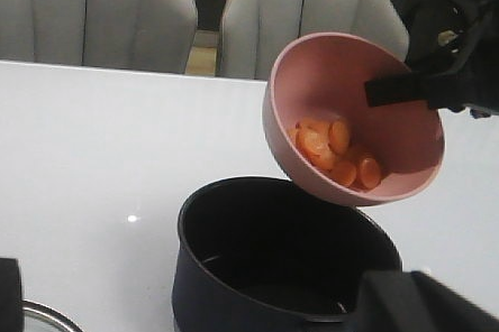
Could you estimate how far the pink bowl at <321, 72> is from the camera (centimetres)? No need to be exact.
Approx. 42 cm
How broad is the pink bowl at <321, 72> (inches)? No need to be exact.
Approx. 5 in
